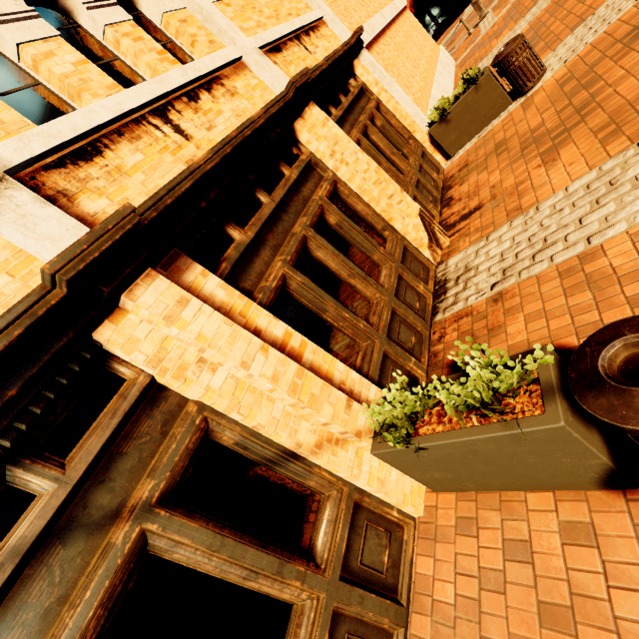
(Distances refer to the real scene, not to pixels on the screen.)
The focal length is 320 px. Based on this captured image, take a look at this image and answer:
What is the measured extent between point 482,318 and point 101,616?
4.07 metres

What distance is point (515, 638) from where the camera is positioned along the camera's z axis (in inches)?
78.2

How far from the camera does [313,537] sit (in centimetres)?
255

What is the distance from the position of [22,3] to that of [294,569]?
501 cm

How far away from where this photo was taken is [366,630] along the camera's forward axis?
2.43 m

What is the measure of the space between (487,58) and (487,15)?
288 inches

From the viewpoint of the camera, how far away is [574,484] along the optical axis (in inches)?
80.9

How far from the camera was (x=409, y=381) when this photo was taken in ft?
12.8

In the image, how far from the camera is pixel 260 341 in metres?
2.51

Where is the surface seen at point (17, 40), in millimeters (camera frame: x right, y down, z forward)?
(-2382, -2201, 2520)

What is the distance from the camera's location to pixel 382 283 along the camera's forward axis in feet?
14.6

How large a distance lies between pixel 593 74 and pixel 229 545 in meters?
7.65

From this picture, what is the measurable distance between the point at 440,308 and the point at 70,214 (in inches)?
166

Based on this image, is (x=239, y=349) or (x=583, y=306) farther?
(x=583, y=306)

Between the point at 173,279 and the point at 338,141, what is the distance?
11.5ft

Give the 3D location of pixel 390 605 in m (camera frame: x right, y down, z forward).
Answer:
(0.57, 2.29, 2.56)

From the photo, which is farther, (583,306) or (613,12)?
(613,12)

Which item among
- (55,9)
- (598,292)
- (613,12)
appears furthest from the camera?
(613,12)

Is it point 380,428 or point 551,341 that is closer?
point 380,428

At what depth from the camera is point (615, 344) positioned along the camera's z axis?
1.59m

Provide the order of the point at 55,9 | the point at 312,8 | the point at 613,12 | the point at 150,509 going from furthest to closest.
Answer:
the point at 312,8 > the point at 613,12 > the point at 55,9 > the point at 150,509

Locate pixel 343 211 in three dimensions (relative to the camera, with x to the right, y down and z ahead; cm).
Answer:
(37, -163, 479)

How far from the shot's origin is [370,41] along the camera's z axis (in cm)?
841
